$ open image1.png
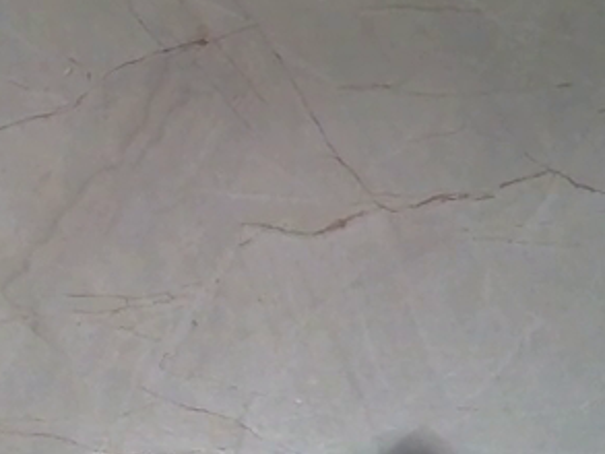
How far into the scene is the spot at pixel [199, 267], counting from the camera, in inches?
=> 7.9 inches
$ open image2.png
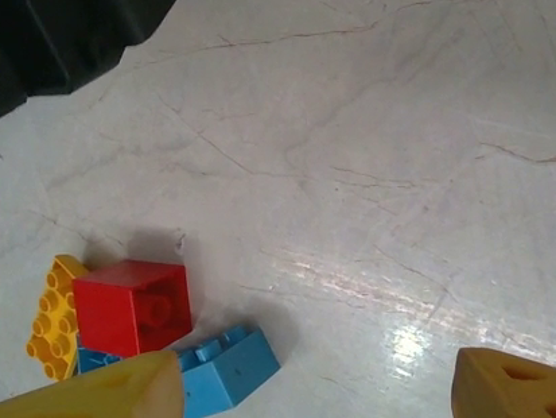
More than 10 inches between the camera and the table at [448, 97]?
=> no
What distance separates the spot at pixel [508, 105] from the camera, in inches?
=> 6.1 inches
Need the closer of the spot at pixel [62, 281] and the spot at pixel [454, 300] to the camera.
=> the spot at pixel [454, 300]
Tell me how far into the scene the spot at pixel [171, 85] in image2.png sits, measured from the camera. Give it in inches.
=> 8.9 inches
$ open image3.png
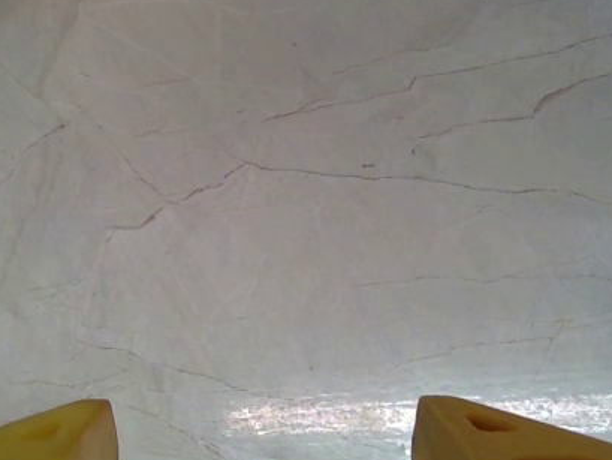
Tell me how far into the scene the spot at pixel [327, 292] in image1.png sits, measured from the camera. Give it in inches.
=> 7.6 inches
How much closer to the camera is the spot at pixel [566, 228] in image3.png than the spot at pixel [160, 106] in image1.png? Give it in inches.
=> 1.2 inches
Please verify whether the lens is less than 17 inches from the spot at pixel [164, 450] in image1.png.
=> yes
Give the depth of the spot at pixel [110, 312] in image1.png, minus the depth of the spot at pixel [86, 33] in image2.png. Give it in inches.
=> 3.2 inches
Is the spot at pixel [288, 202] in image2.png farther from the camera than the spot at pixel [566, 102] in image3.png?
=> yes
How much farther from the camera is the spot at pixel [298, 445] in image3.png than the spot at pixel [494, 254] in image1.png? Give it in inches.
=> 1.1 inches
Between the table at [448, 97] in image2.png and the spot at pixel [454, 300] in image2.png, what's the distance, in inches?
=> 2.7 inches
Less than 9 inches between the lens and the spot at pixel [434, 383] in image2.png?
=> yes
